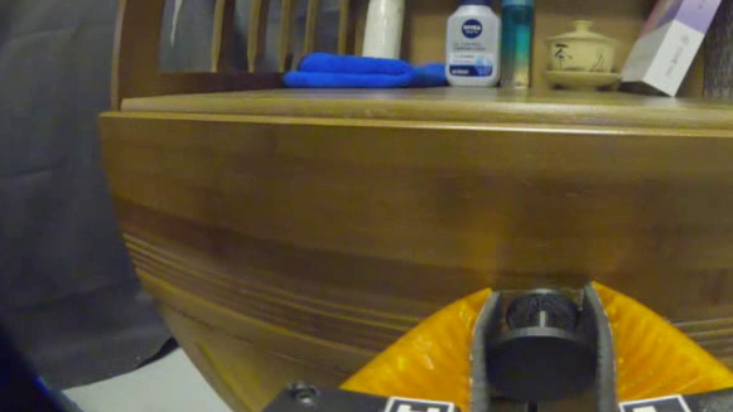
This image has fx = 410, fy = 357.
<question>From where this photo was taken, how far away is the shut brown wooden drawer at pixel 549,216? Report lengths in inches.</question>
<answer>Close to 5.0 in.</answer>
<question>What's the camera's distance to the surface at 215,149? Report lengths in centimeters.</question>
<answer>Around 18.6 cm.</answer>
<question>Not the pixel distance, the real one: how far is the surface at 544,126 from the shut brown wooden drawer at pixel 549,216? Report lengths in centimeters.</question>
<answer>About 3.5 cm apart.</answer>
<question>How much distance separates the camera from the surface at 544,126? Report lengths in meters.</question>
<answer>Around 0.120 m.</answer>
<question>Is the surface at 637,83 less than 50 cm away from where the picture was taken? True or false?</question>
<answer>True</answer>
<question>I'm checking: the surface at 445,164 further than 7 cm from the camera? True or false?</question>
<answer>True</answer>
